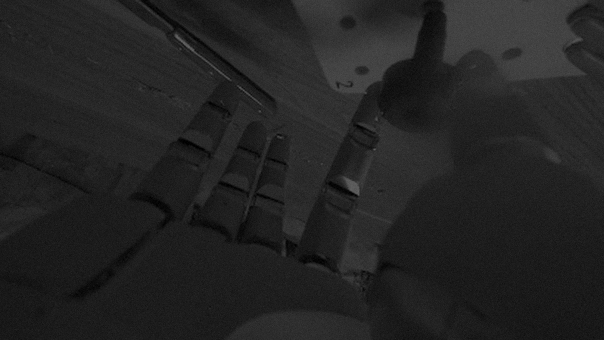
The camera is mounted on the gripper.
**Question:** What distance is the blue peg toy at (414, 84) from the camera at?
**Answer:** 4.5 in

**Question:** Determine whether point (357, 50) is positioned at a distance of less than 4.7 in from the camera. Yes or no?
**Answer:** no

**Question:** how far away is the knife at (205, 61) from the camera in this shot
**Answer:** 8.4 in

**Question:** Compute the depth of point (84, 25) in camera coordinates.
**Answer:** 8.2 in

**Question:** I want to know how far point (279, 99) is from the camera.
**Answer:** 10.4 in

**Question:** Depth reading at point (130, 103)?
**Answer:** 12.0 in

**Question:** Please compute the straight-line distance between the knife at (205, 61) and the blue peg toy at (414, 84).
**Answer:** 5.8 in

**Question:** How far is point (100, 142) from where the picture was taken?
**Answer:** 16.1 in

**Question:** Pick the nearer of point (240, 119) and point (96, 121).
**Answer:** point (240, 119)

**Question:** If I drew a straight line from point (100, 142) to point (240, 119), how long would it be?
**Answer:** 8.9 in

